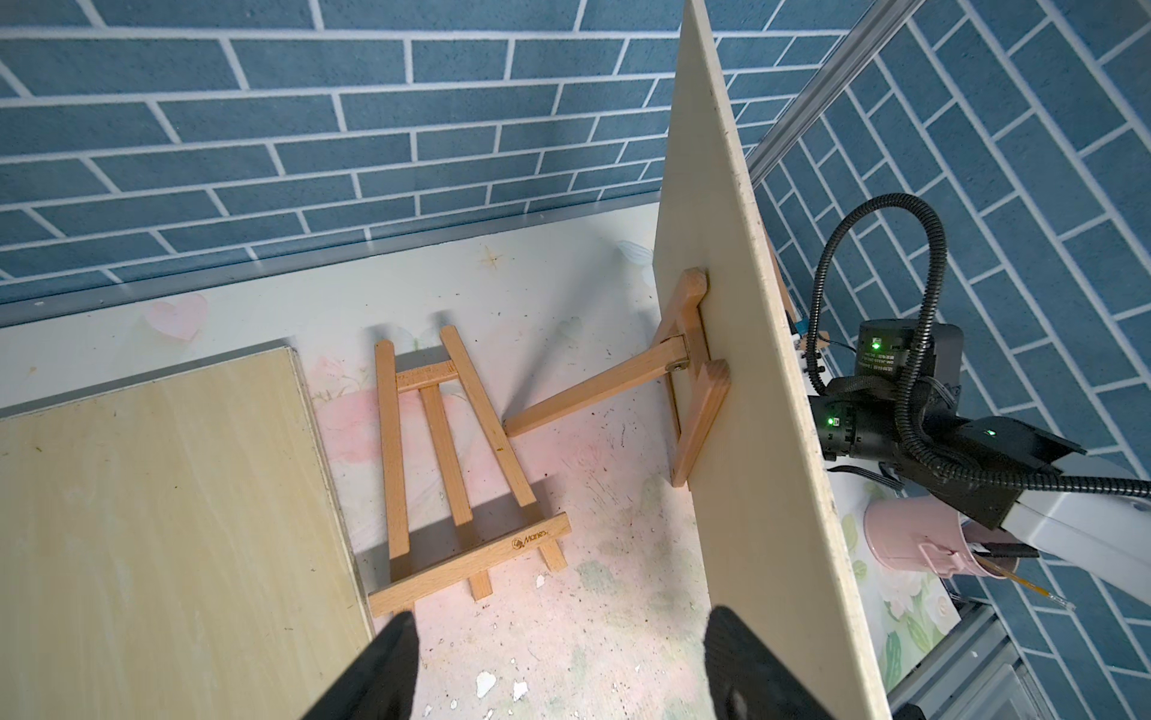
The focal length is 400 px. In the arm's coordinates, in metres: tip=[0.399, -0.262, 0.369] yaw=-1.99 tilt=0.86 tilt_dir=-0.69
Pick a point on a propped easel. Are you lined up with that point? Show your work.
Propped easel: at (469, 566)
Where the gripper would land if lowered vertically: (464, 561)
Error right in the image ≈ 0.005 m
Error up in the image ≈ -0.004 m
Image right, in the arm's axes = (cos(yaw), sin(yaw)) = (cos(-1.99), sin(-1.99)) = (-0.407, -0.913)
Image up, in the arm's axes = (-sin(yaw), cos(yaw)) = (0.913, -0.407)
Move = error right × image right + error up × image up = 0.005 × (-0.407, -0.913) + (-0.004) × (0.913, -0.407) = (-0.006, -0.003) m
Goal = tip + move = (0.399, -0.262) + (-0.006, -0.003) = (0.393, -0.265) m
Distance to move = √((-0.006)² + (-0.003)²) = 0.007 m
Lined up (within 0.02 m)? 0.007 < 0.02, so yes
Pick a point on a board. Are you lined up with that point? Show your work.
Board: at (181, 598)
Where the gripper would land if lowered vertically: (464, 561)
Error right in the image ≈ -0.231 m
Error up in the image ≈ -0.025 m
Image right, in the arm's axes = (cos(yaw), sin(yaw)) = (cos(-1.99), sin(-1.99)) = (-0.407, -0.913)
Image up, in the arm's axes = (-sin(yaw), cos(yaw)) = (0.913, -0.407)
Move = error right × image right + error up × image up = -0.231 × (-0.407, -0.913) + (-0.025) × (0.913, -0.407) = (0.071, 0.221) m
Goal = tip + move = (0.399, -0.262) + (0.071, 0.221) = (0.470, -0.041) m
Distance to move = √(0.071² + 0.221²) = 0.232 m
Lined up (within 0.02 m)? 0.232 ≥ 0.02, so no
